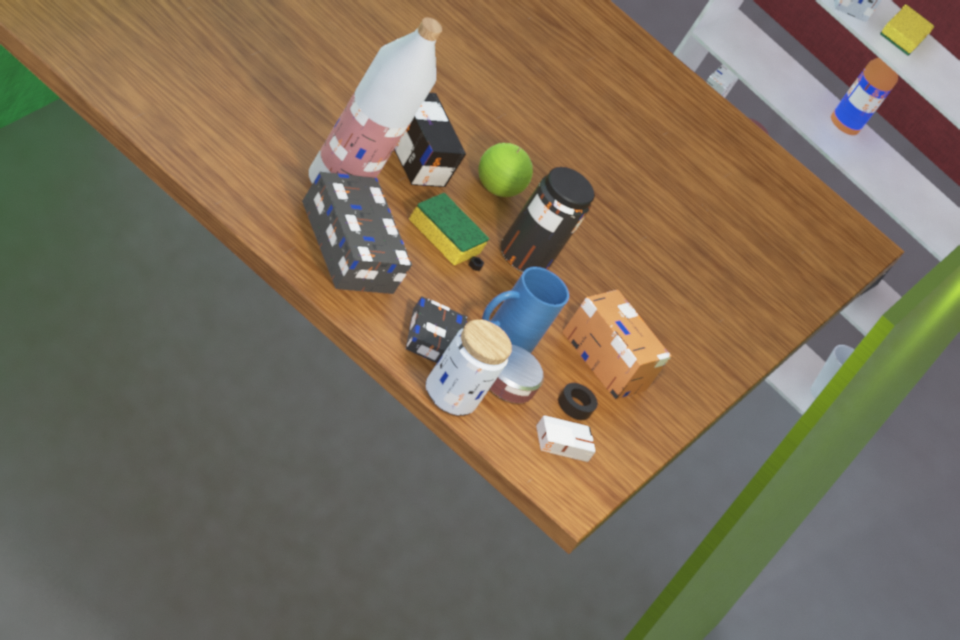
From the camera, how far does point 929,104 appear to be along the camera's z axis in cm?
668.9

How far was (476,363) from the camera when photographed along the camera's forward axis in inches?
156.62

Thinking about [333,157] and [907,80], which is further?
[907,80]

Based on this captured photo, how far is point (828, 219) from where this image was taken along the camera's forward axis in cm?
479.3

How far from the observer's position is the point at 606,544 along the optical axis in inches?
210.09

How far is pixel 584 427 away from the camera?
4.117 metres

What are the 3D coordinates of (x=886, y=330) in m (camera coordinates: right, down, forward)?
(0.488, 0.013, 3.606)

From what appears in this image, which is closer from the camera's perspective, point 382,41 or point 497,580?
point 382,41

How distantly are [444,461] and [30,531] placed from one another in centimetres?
86.0

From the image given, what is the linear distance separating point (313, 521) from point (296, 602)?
0.630 feet

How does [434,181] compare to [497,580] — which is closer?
[434,181]

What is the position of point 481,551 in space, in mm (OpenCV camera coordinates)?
(3, 399, 5173)

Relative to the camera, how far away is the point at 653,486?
550.7 centimetres

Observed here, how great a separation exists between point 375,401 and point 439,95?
0.924 meters

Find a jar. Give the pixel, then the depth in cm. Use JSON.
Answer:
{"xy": [548, 219], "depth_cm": 425.7}

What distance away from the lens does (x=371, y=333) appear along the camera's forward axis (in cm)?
408.2

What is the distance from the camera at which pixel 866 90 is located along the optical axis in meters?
5.650

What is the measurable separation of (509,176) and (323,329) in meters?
0.454

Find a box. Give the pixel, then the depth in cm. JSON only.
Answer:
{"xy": [433, 329], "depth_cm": 410.4}
